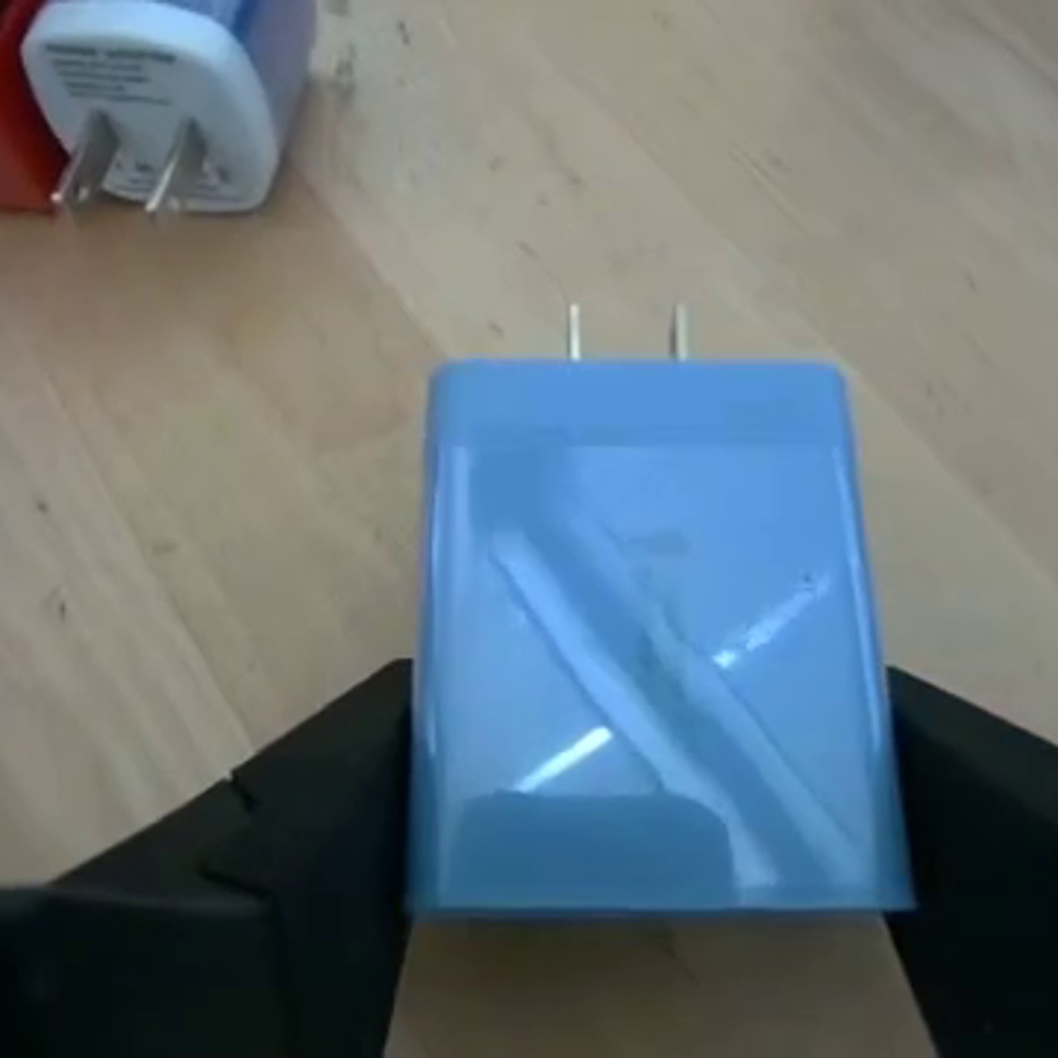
The light-blue plug block measures 1.7 inches across.
The light-blue plug block has a depth from the camera of 3.5 inches.
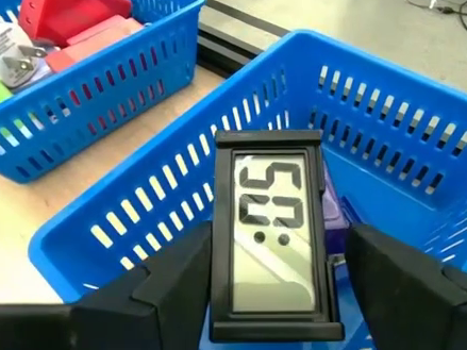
The small dark-framed digital clock measures 1.2 inches across.
The small dark-framed digital clock has a depth from the camera of 3.8 inches.
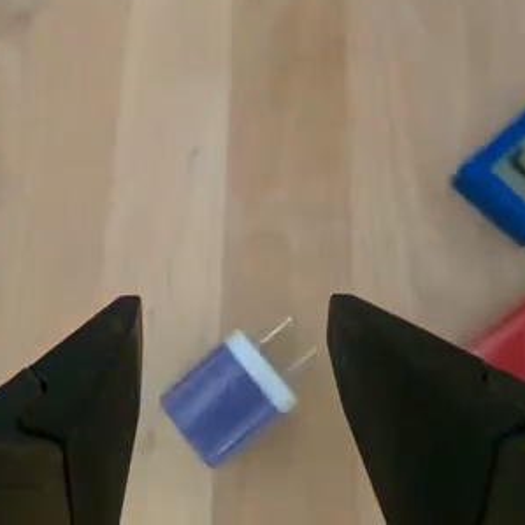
The small purple plug adapter measures 1.3 inches across.
The small purple plug adapter has a depth from the camera of 6.6 inches.
